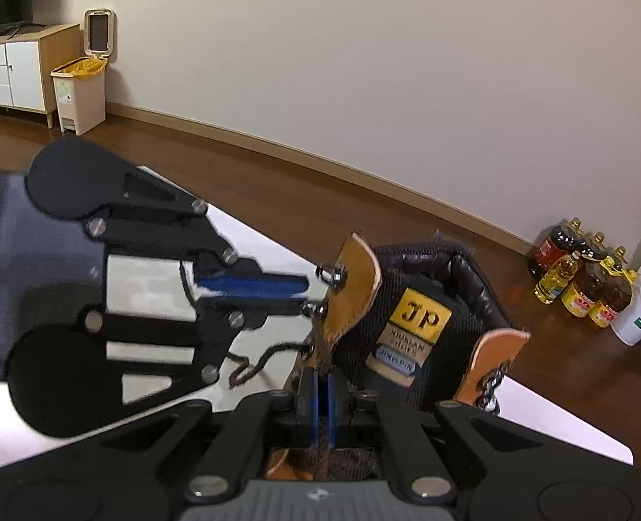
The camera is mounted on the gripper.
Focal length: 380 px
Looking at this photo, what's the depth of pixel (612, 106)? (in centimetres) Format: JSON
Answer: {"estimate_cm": 116.6}
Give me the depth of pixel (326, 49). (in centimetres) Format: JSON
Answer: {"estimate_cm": 146.6}
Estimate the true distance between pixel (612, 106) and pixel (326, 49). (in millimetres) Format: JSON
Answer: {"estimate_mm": 1290}
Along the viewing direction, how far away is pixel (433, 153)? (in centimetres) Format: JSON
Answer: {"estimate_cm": 163.4}
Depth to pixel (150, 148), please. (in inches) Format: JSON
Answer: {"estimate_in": 68.7}
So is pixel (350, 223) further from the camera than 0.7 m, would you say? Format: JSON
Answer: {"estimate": true}
